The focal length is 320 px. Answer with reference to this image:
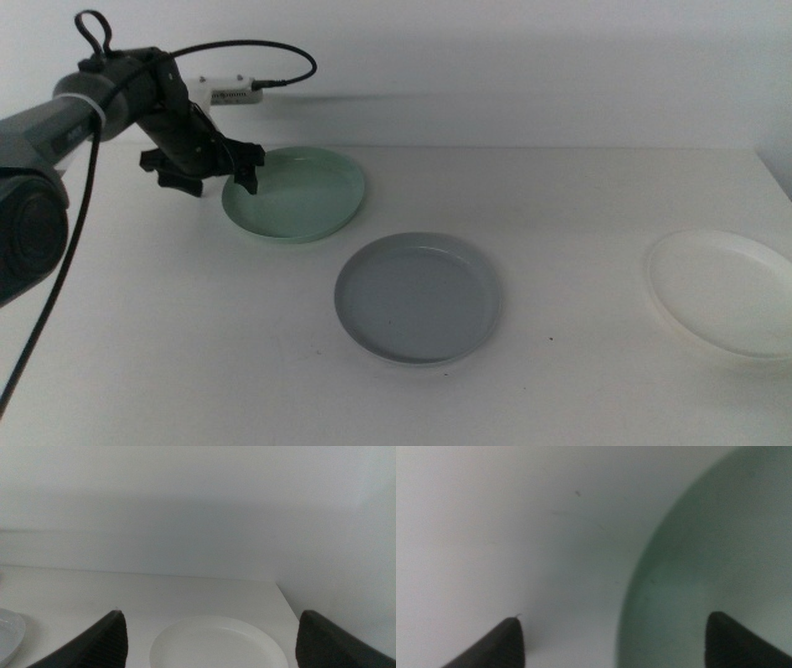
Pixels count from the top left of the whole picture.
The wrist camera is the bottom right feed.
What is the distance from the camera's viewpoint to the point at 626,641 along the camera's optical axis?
0.144 metres

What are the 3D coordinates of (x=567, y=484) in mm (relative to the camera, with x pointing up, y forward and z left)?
(34, 150, 12)

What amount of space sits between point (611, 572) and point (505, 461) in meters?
0.070

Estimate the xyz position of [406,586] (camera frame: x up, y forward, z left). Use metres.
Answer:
(-0.013, 0.140, 0.079)

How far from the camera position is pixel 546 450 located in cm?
15.0

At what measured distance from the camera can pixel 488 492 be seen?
14.6 centimetres

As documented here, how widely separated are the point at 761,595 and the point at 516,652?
11.3cm

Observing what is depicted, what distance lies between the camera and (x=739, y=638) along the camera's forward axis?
0.094 m

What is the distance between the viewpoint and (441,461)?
145mm

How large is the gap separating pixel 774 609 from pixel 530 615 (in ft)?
0.371

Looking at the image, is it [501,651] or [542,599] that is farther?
[542,599]

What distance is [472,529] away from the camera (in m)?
0.144

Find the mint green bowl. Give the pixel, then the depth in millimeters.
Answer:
(732,564), 151 millimeters

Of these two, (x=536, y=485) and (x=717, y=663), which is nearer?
(x=717, y=663)

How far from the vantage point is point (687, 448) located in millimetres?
156

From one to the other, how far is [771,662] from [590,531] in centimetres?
9.1

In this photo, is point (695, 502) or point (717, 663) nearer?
point (717, 663)

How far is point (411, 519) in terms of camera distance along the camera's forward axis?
14.2cm
